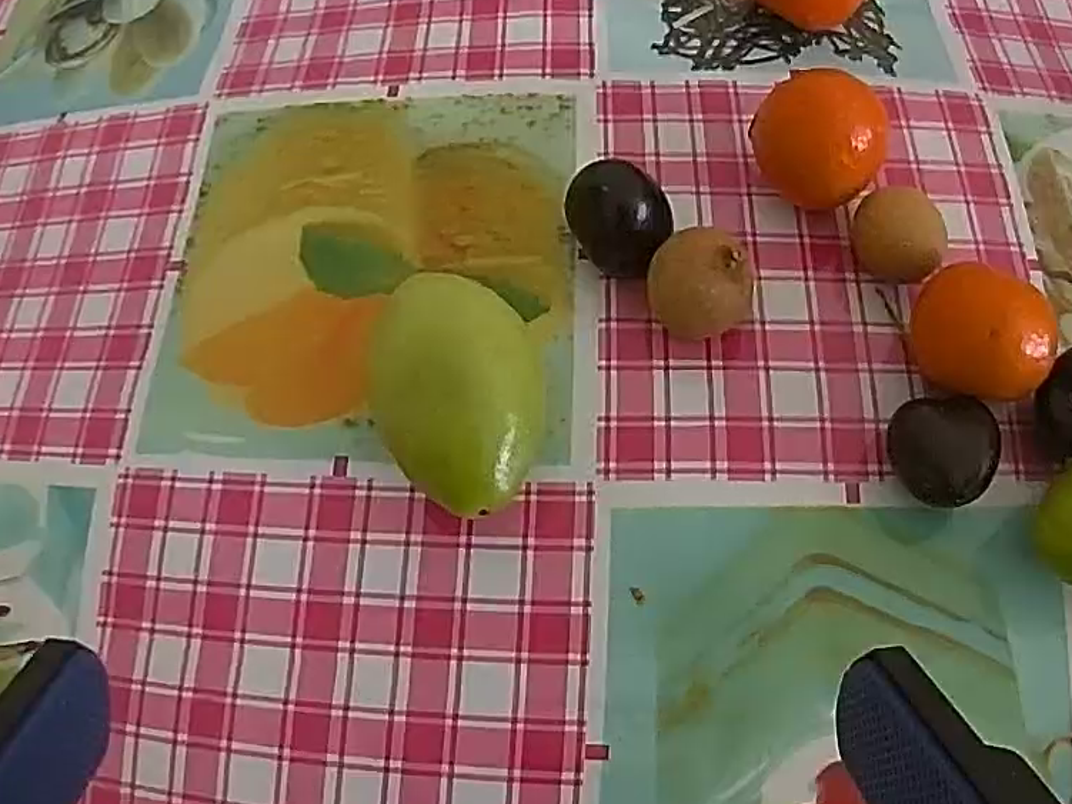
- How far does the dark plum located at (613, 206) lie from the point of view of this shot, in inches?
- 8.0 inches
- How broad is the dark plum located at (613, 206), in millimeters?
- 27 millimeters
